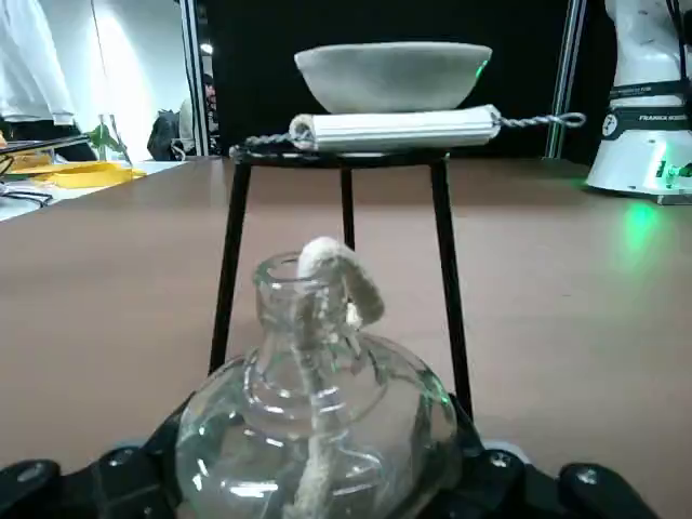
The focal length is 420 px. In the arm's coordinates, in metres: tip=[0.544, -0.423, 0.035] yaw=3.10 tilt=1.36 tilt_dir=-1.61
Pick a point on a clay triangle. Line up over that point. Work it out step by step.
Clay triangle: at (401, 131)
Going straight down, the gripper lands at: (325, 401)
Offset right in the image ≈ 0.026 m
Offset up in the image ≈ 0.003 m
Image right, in the arm's axes = (cos(yaw), sin(yaw)) = (cos(3.10), sin(3.10)) = (-0.999, 0.042)
Image up, in the arm's axes = (-sin(yaw), cos(yaw)) = (-0.042, -0.999)
Move = offset right · image right + offset up · image up = 0.026 · (-0.999, 0.042) + 0.003 · (-0.042, -0.999) = (-0.026, -0.002) m
Target = tip + move = (0.544, -0.423) + (-0.026, -0.002) = (0.518, -0.425) m
Distance to move = √((-0.026)² + (-0.002)²) = 0.026 m
Lined up before the move (within 0.02 m)? 0.026 ≥ 0.02, so no
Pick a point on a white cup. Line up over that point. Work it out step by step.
White cup: at (394, 77)
Going straight down, the gripper lands at: (325, 401)
Offset right in the image ≈ 0.024 m
Offset up in the image ≈ 0.003 m
Image right, in the arm's axes = (cos(yaw), sin(yaw)) = (cos(3.10), sin(3.10)) = (-0.999, 0.042)
Image up, in the arm's axes = (-sin(yaw), cos(yaw)) = (-0.042, -0.999)
Move = offset right · image right + offset up · image up = 0.024 · (-0.999, 0.042) + 0.003 · (-0.042, -0.999) = (-0.024, -0.002) m
Target = tip + move = (0.544, -0.423) + (-0.024, -0.002) = (0.520, -0.425) m
Distance to move = √((-0.024)² + (-0.002)²) = 0.024 m
Lined up before the move (within 0.02 m)? 0.024 ≥ 0.02, so no
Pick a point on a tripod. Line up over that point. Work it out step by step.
Tripod: at (450, 269)
Going straight down, the gripper lands at: (325, 401)
Offset right in the image ≈ 0.046 m
Offset up in the image ≈ 0.010 m
Image right, in the arm's axes = (cos(yaw), sin(yaw)) = (cos(3.10), sin(3.10)) = (-0.999, 0.042)
Image up, in the arm's axes = (-sin(yaw), cos(yaw)) = (-0.042, -0.999)
Move = offset right · image right + offset up · image up = 0.046 · (-0.999, 0.042) + 0.010 · (-0.042, -0.999) = (-0.046, -0.008) m
Target = tip + move = (0.544, -0.423) + (-0.046, -0.008) = (0.498, -0.431) m
Distance to move = √((-0.046)² + (-0.008)²) = 0.047 m
Lined up before the move (within 0.02 m)? 0.047 ≥ 0.02, so no
